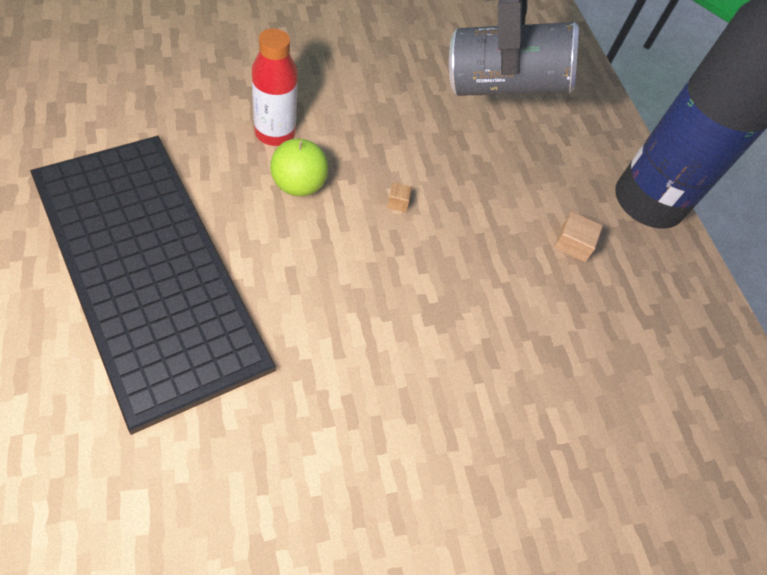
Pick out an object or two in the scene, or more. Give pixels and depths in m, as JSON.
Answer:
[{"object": "bottle", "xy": [274, 89], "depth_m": 0.629}, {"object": "can", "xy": [536, 61], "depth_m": 0.590}]

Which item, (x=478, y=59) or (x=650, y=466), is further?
(x=478, y=59)

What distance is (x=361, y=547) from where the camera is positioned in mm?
493

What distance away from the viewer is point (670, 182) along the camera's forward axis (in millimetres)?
659

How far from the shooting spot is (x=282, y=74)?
0.621 meters

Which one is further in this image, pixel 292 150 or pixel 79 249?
pixel 292 150

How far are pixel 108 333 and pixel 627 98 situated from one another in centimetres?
70.4

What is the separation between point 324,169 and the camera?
0.639 m

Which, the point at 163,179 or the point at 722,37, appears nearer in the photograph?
the point at 722,37

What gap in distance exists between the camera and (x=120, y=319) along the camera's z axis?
1.801ft

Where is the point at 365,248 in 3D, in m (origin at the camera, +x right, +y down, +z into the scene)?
(-0.019, -0.040, 0.643)

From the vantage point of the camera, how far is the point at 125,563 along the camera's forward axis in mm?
464

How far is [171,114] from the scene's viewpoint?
0.700 meters

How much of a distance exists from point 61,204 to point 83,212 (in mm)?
23

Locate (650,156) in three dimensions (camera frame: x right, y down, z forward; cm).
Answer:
(28.8, -14.1, 66.7)

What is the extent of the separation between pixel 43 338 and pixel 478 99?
56.3 cm

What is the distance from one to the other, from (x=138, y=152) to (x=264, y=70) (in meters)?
0.161

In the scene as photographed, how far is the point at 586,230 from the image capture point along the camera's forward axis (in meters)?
0.664
